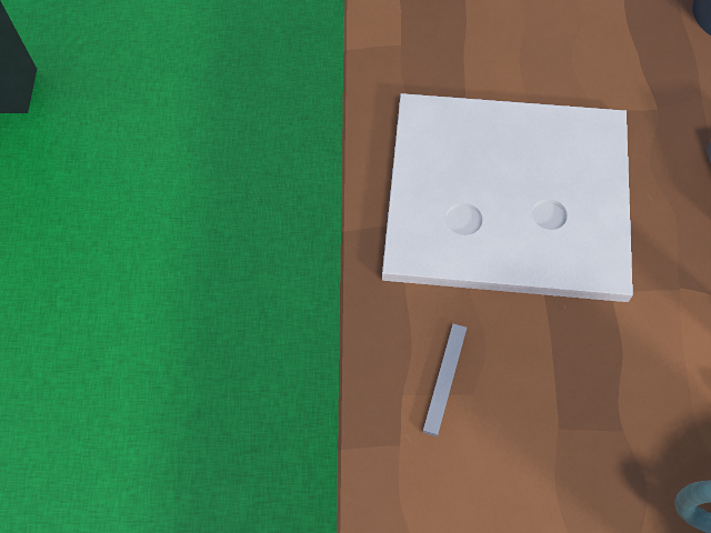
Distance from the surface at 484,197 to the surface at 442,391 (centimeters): 13 cm
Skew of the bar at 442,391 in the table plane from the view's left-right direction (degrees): 73 degrees
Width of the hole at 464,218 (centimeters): 2 cm
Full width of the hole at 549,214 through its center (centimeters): 2 cm
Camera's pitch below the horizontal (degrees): 64 degrees
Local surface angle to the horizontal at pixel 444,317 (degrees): 0 degrees
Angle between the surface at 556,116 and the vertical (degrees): 90 degrees
